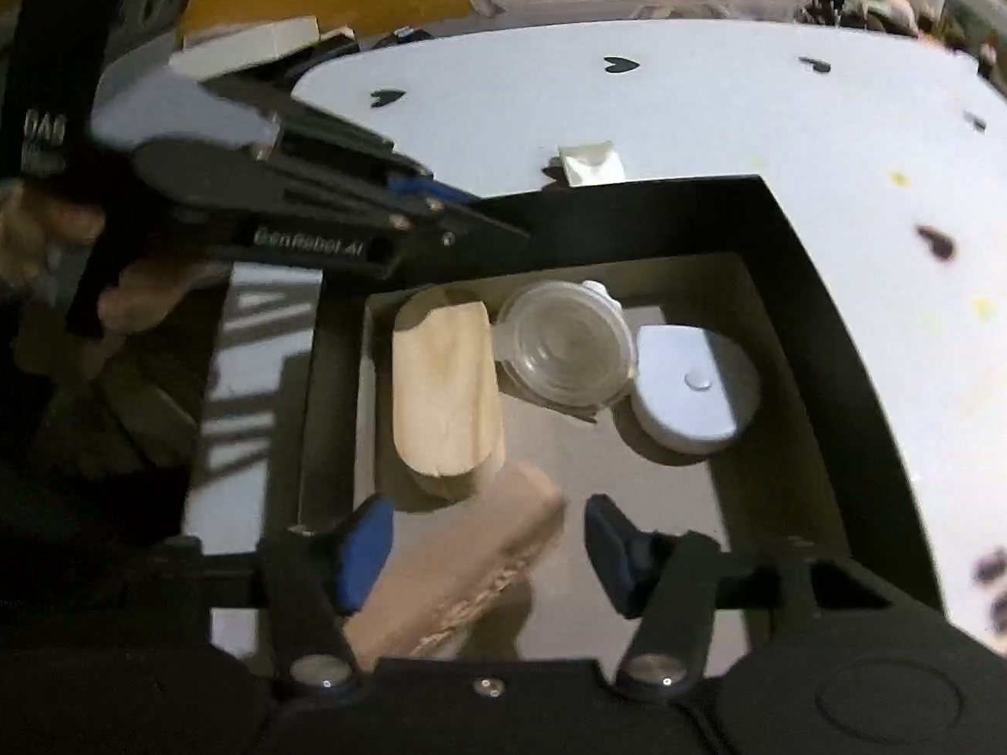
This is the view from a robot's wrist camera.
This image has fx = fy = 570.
For the wooden block at <444, 377>, the width is 1.6 inches.
In camera coordinates, the wooden block at <444, 377> has a depth of 8.6 inches.
